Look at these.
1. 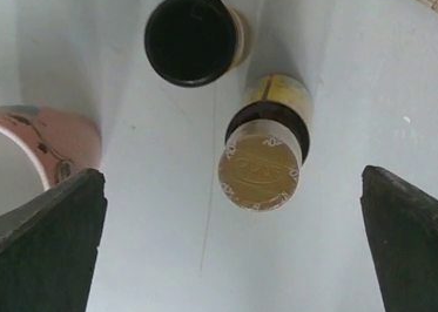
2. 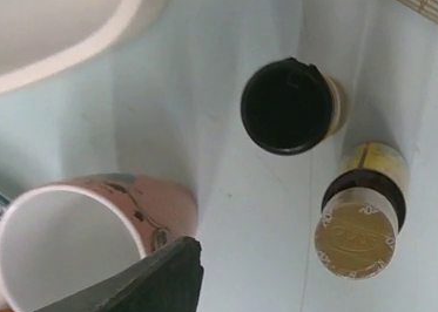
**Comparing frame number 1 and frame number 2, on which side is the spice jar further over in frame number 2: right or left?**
right

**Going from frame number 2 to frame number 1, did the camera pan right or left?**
right

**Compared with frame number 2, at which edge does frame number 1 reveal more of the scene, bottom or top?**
bottom

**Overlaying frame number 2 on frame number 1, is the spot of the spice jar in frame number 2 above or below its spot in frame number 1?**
below

